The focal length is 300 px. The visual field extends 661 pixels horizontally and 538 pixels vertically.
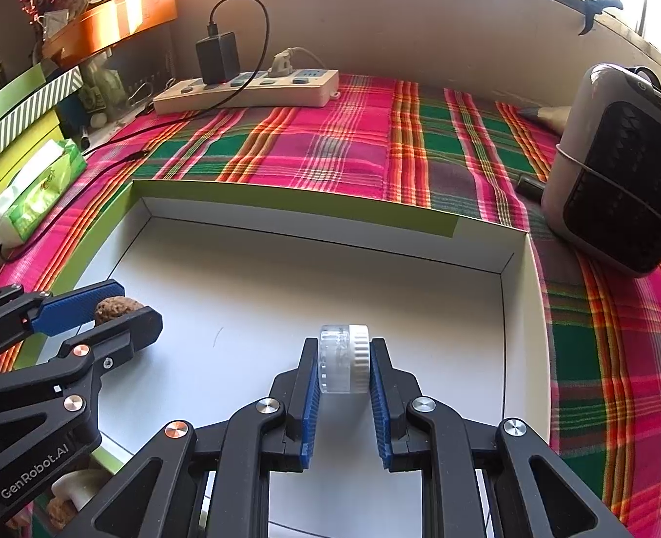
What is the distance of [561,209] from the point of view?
14.9 cm

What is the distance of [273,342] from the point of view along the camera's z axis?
0.134m

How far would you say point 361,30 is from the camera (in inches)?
13.46

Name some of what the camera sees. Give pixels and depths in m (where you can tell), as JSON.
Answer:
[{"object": "small heater", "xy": [631, 179]}, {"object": "white cap", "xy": [344, 358], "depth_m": 0.104}, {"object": "box floor", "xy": [295, 287], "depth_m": 0.151}, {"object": "walnut", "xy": [117, 309], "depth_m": 0.115}]

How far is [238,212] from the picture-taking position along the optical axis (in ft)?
0.549

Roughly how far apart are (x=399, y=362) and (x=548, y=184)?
15.8 centimetres

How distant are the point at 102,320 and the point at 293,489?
0.114 m

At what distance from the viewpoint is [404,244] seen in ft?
0.501

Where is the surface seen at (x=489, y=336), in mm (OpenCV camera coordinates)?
(77, 33, 129)

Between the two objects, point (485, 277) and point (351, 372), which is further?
point (485, 277)

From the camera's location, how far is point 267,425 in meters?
0.072

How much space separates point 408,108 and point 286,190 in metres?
0.230

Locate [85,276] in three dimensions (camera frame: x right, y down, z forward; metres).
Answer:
(-0.155, 0.004, 0.142)

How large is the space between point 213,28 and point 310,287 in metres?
0.364

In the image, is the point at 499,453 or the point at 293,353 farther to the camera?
the point at 293,353

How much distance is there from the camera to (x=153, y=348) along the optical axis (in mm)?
132

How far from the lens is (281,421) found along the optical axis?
0.075m

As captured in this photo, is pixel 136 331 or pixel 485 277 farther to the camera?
pixel 485 277
